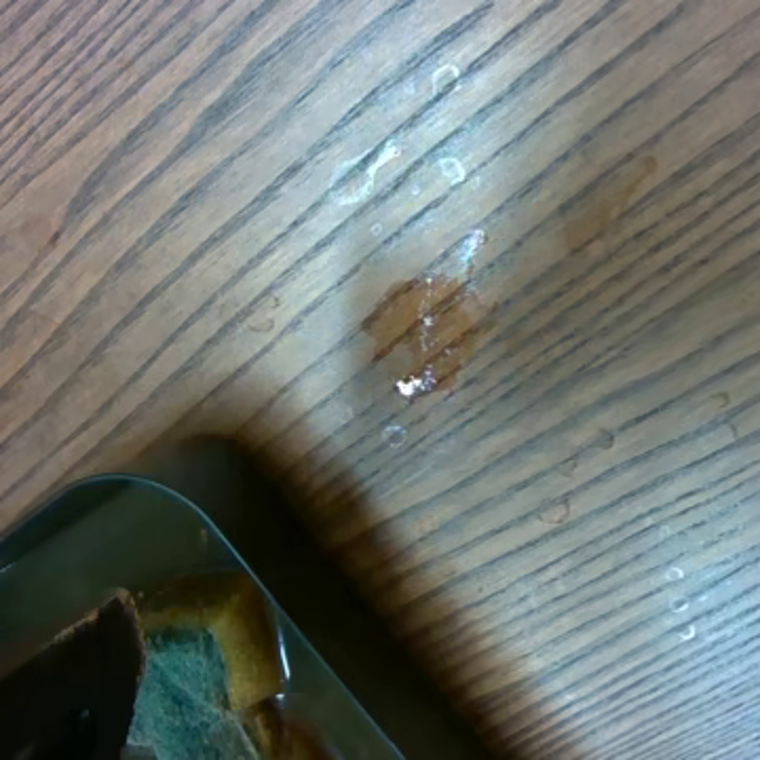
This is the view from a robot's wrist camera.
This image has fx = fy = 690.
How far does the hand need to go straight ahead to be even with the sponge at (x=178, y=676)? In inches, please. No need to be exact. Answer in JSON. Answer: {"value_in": 2}
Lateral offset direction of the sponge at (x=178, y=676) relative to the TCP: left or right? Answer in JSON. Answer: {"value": "left"}
